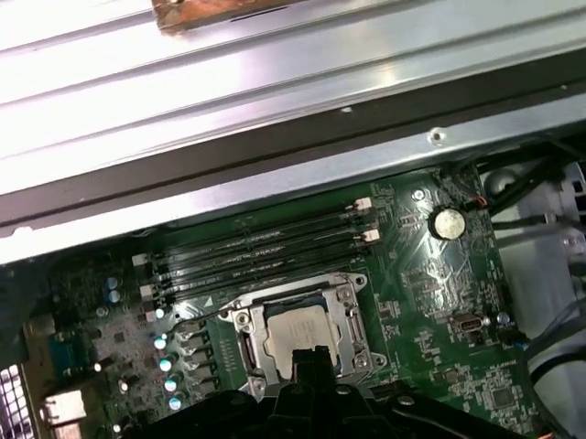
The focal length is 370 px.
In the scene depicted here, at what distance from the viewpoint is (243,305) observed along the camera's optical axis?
0.243 m

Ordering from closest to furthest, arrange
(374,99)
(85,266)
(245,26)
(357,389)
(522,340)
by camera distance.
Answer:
(374,99)
(357,389)
(522,340)
(85,266)
(245,26)

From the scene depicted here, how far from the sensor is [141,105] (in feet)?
0.894

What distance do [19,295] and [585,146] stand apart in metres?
0.347

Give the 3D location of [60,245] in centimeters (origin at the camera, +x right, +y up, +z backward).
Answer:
(-6.3, -0.6, -9.8)

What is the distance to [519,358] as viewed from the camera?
234 mm

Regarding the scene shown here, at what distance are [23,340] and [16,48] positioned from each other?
0.705ft

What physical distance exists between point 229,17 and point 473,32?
18.4 centimetres

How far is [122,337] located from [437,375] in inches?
8.44

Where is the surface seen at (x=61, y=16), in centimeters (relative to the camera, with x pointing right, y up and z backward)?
(-17.2, 15.5, -27.0)

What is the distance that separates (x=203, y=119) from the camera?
0.274m

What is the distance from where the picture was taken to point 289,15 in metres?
0.270

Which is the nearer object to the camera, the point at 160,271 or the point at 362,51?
the point at 160,271

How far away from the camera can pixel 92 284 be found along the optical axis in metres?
0.247

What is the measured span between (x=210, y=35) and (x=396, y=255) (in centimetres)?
21.1

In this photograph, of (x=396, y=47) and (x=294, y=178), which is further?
(x=396, y=47)

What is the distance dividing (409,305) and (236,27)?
23.7cm

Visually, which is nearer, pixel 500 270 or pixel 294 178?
pixel 294 178

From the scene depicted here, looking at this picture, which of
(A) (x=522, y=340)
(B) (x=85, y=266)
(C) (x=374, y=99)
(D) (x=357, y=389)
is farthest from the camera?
(B) (x=85, y=266)

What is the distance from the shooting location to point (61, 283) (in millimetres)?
247

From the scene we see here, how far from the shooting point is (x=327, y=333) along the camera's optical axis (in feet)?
0.775

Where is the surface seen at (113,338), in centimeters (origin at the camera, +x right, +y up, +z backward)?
(-12.2, -7.9, -24.6)

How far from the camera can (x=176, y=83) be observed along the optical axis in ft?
0.892
